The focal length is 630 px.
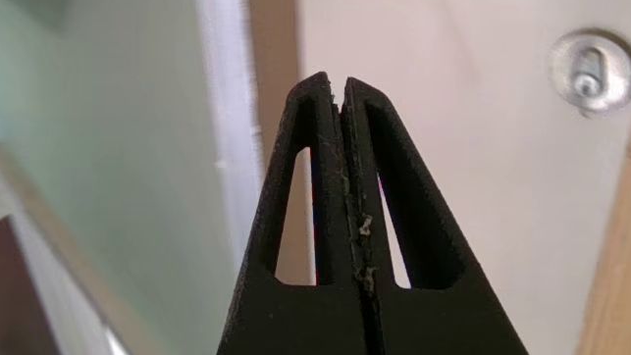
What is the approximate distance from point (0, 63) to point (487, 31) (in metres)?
0.43

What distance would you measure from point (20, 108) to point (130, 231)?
21.4 centimetres

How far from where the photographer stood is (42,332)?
909mm

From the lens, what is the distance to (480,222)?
18.85 inches

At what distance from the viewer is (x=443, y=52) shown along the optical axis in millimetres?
427

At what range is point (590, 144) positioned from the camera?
1.289ft

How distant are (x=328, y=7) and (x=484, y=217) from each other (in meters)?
0.19

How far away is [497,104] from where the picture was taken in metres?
0.42

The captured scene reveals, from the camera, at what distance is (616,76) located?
0.36 meters

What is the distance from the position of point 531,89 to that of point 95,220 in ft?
1.10

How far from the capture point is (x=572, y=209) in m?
0.42

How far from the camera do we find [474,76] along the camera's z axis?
0.42 m

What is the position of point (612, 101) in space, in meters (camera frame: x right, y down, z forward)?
(0.169, -0.044, 0.367)

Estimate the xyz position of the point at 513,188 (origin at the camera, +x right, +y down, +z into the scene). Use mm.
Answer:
(135, 7, 445)

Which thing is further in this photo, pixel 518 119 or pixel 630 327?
pixel 518 119

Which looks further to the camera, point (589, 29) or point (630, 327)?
point (589, 29)

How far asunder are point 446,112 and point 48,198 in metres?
0.39

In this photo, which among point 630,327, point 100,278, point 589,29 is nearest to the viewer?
point 630,327

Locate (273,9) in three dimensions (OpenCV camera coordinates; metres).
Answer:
(-0.013, -0.053, 0.197)

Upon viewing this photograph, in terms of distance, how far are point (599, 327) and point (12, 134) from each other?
0.57 metres

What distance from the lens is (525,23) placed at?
14.96 inches

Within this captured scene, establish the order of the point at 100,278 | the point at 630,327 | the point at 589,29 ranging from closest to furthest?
1. the point at 630,327
2. the point at 589,29
3. the point at 100,278
